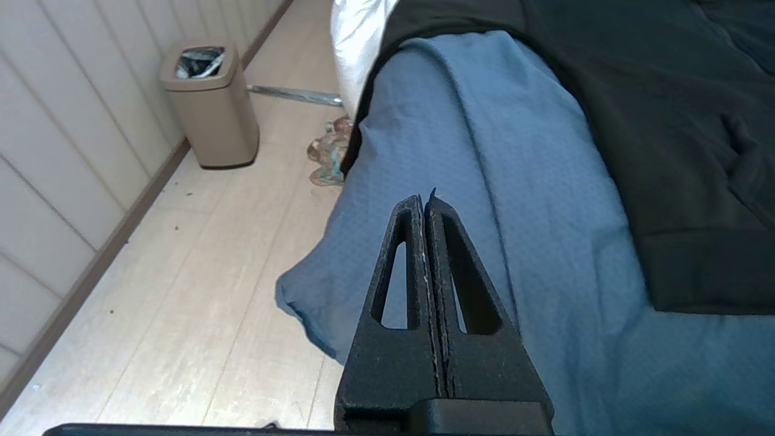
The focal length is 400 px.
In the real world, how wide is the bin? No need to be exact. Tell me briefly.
Roughly 0.20 m.

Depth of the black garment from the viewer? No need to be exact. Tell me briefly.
Around 0.46 m.

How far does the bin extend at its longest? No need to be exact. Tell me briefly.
Best guess, 0.37 m.

